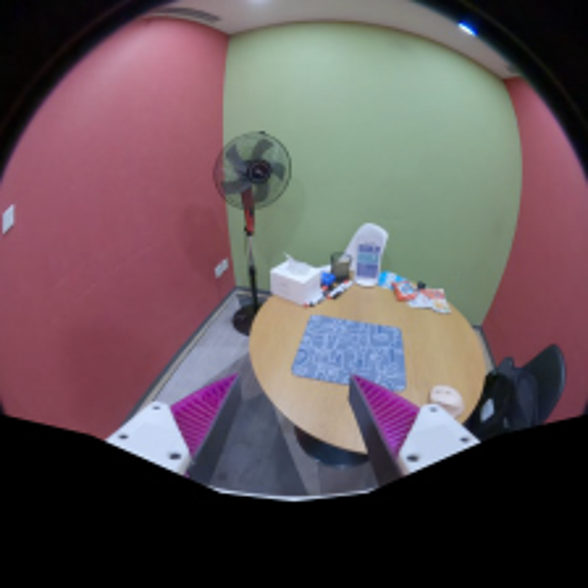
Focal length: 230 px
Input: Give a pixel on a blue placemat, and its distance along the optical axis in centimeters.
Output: (395,355), 58.8 centimeters
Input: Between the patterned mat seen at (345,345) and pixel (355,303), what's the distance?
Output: 22.2 centimeters
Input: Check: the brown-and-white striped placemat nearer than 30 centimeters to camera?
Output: no brown-and-white striped placemat visible
